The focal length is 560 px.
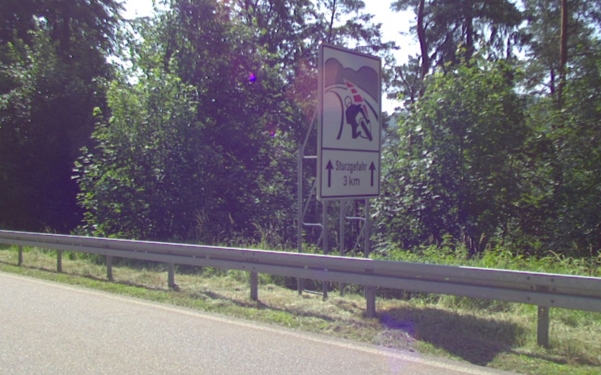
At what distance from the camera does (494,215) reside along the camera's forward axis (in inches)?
543

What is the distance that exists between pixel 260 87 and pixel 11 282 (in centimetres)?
1331

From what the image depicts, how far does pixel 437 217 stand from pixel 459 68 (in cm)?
513

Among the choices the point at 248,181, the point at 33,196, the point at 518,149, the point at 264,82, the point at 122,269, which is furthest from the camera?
the point at 33,196

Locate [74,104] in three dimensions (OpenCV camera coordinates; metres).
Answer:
(-10.03, -3.61, 24.90)

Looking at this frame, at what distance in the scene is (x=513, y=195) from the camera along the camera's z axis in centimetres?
1564

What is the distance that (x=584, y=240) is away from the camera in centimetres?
1893

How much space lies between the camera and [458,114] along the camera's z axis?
15.3 m

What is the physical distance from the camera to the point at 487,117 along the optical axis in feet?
48.7

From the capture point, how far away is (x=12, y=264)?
13.1 metres

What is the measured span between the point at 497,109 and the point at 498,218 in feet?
9.45

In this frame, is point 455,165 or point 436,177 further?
point 455,165

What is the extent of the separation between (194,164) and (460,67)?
25.7 ft

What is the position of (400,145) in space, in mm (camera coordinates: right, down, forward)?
(10784, -4442, 61128)

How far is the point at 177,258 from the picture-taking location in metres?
9.04

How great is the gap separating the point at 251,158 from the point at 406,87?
7377mm

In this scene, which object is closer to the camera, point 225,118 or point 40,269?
point 40,269

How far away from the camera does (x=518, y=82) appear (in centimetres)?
1373

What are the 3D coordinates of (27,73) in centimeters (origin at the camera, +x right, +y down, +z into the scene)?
(-1319, -540, 2707)

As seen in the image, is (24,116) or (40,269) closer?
(40,269)

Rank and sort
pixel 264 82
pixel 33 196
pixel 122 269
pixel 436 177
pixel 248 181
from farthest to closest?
pixel 33 196 > pixel 264 82 > pixel 248 181 > pixel 436 177 > pixel 122 269

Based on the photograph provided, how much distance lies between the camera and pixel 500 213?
1558 cm

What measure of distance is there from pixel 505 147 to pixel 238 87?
10299 millimetres
